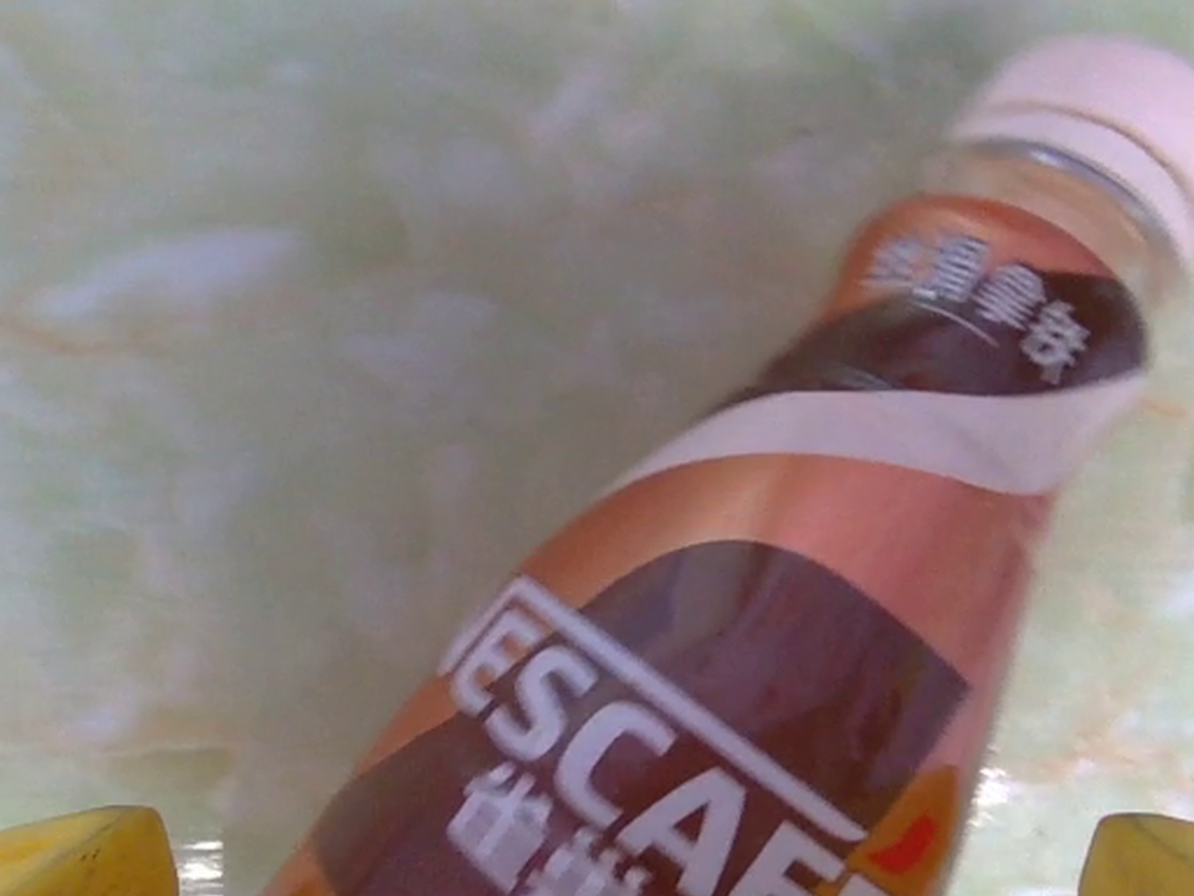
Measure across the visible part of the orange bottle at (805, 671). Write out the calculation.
Physical size ≈ 4.3 cm
Edges: (589, 509), (969, 794)
Size in the image = √((969 - 589)² + (794 - 509)²) = 475 px
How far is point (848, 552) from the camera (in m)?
0.081
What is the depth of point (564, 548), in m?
0.083
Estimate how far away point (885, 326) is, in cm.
9.5
